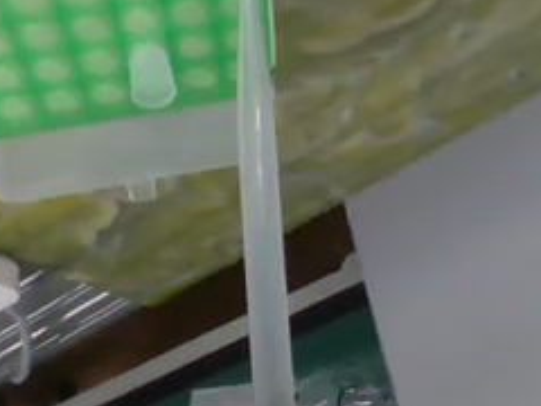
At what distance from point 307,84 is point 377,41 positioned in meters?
0.05

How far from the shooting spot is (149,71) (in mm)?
347

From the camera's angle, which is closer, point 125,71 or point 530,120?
point 125,71

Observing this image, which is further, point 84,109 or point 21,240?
point 21,240

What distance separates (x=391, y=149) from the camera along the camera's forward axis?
0.69 meters

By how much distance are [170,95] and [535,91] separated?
38.3 centimetres

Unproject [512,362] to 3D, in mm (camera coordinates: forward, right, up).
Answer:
(775, 185, -121)

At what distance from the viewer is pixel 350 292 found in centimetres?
115.7

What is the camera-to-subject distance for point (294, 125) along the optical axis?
0.64 m

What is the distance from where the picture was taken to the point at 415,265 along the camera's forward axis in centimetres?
84.8

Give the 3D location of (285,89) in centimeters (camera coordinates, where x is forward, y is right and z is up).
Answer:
(61.0, 0.9, 6.9)

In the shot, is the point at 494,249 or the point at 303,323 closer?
the point at 494,249

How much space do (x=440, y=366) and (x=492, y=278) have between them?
0.265ft

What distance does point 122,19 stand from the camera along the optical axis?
0.34 meters

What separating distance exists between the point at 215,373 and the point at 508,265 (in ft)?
1.72

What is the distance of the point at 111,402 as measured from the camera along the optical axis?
51.27 inches

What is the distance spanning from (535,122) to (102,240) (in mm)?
363

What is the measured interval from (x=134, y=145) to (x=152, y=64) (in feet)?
0.36

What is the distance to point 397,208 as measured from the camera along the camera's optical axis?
874mm

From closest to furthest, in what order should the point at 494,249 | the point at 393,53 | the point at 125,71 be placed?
1. the point at 125,71
2. the point at 393,53
3. the point at 494,249

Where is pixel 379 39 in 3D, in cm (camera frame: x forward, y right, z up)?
(58.8, 6.4, 9.5)

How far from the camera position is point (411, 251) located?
2.804ft

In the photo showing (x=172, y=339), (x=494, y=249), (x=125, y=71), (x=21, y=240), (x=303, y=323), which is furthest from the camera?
(x=172, y=339)
